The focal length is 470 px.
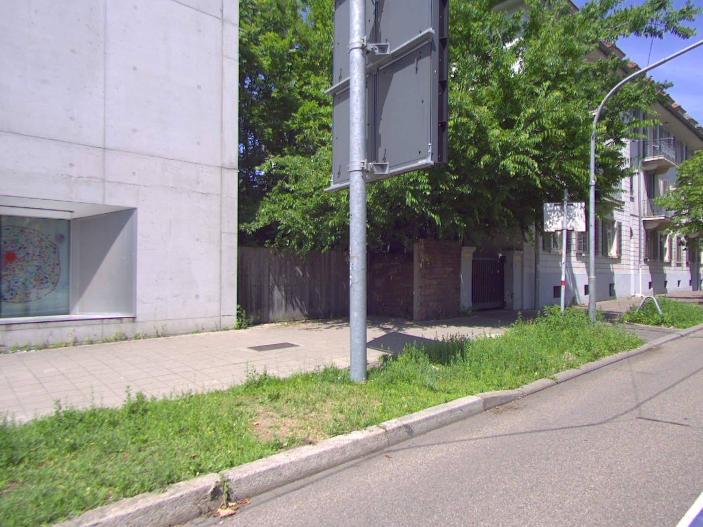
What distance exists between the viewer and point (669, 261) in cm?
2963

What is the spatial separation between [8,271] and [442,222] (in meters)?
8.75

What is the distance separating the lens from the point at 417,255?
12865 millimetres

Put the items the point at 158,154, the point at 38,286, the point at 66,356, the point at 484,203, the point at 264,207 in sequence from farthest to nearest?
the point at 484,203, the point at 264,207, the point at 158,154, the point at 38,286, the point at 66,356

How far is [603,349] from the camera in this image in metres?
8.69

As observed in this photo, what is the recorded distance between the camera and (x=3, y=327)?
7898 mm

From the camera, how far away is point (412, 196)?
1032cm

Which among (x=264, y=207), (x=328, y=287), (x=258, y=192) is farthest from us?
(x=258, y=192)

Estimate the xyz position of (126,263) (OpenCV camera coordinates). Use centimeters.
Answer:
(-449, 0, 935)

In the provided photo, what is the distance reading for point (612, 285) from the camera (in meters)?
22.6

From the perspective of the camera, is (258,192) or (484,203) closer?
(484,203)

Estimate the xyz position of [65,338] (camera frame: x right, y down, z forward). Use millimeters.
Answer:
(-5183, 1319, 8486)

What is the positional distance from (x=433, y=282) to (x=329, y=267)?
2979 millimetres

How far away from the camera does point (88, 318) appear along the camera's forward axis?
8.76 m

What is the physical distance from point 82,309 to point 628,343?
10916 mm

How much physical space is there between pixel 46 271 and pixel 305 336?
198 inches

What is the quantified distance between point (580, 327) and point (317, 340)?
17.0 feet

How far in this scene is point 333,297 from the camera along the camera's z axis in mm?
13534

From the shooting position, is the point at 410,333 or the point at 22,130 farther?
the point at 410,333

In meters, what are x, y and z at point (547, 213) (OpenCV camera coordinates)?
(4.76, -1.17, 11.26)

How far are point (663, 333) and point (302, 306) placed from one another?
9.14 meters

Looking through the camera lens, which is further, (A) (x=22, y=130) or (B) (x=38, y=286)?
(B) (x=38, y=286)

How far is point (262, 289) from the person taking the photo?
39.2 feet
